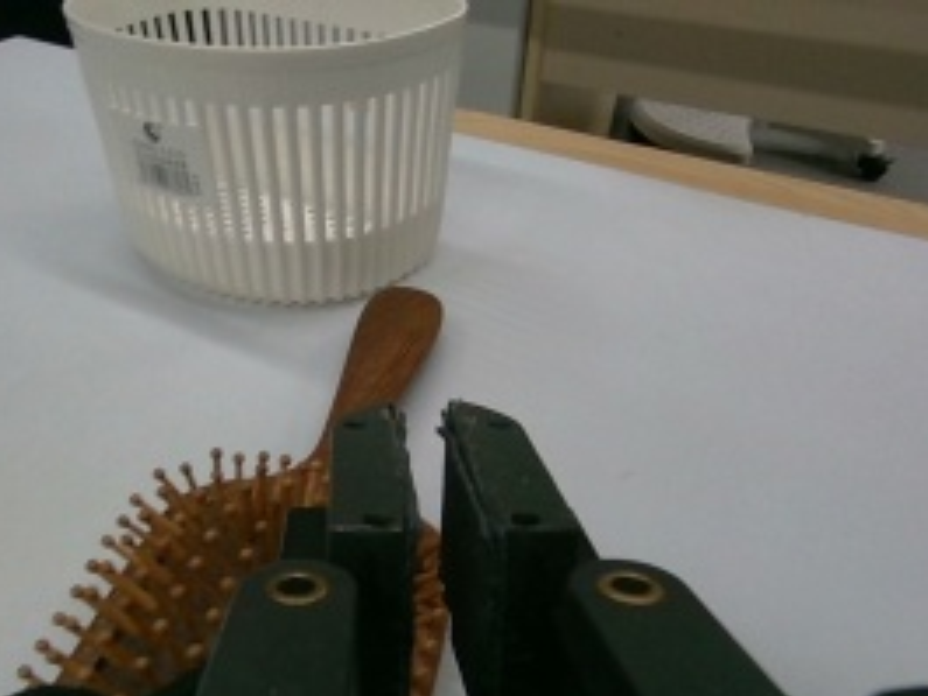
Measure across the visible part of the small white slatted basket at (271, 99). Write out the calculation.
True size ~ 13.5 cm
Edge pixels: (106, 152), (446, 152)
Apparent size = 446 - 106 = 340 px
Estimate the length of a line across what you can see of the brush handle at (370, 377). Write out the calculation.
True size ~ 2.3 cm
Edge pixels: (344, 364), (404, 394)
Apparent size = sqrt((404 - 344)**2 + (394 - 364)**2) = 67 px
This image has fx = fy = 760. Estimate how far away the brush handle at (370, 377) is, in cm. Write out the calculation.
Depth = focal length * true size / apparent size = 760 * 2.3 / 67 = 26.1 cm
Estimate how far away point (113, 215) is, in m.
0.38
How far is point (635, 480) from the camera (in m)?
0.23
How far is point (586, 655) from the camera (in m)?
0.07
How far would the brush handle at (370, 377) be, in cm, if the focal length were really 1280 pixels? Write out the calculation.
Depth = focal length * true size / apparent size = 1280 * 2.3 / 67 = 43.9 cm
